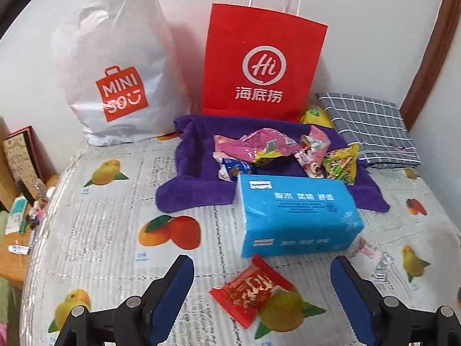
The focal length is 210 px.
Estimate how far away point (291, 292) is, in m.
0.230
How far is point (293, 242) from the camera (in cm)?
24.3
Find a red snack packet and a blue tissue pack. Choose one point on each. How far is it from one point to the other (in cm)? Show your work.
Red snack packet: at (243, 295), depth ~ 19.8 cm
Blue tissue pack: at (289, 215), depth ~ 23.2 cm
Offset across the image ~ 9.2 cm
Depth offset = 23.2 - 19.8 = 3.4 cm
Distance = sqrt(offset across the image**2 + depth offset**2) = sqrt(9.2**2 + 3.4**2) = 9.8 cm
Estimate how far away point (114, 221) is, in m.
0.241
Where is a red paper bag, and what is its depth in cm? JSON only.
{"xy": [262, 55], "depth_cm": 33.0}
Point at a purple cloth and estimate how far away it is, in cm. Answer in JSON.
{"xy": [196, 185], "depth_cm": 26.9}
